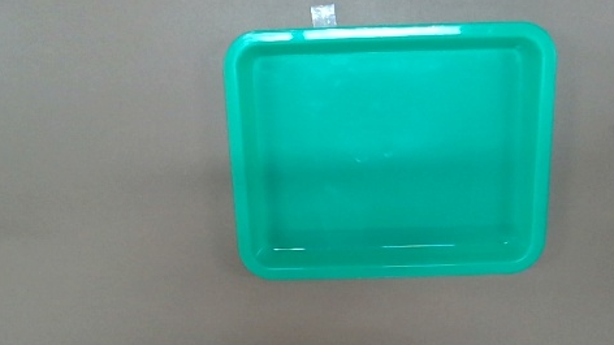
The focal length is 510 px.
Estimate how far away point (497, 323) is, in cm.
59.2
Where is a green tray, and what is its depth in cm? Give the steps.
Position in the image: (389, 146)
Opposite edges: (231, 155), (551, 146)
Size in pixels = √((551 − 231)² + (155 − 146)²) = 320 px
True size ≈ 32.7 cm
Depth = focal length × true size ÷ size in pixels = 510 × 32.7 ÷ 320 = 52.1 cm
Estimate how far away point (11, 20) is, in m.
0.52
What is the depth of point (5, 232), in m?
0.57
